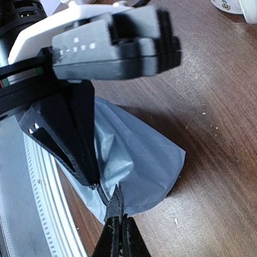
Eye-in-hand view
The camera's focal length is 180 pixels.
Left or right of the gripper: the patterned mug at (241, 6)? For alignment with the patterned mug at (241, 6), the direction of travel is right.
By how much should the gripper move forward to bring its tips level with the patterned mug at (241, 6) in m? Ignoring sideways offset, the patterned mug at (241, 6) is ahead of the fingertips along the gripper's axis by 0.083 meters.
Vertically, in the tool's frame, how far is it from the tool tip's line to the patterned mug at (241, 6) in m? Seen from the wrist camera, the patterned mug at (241, 6) sits off the gripper axis vertically, at 0.141 meters up.
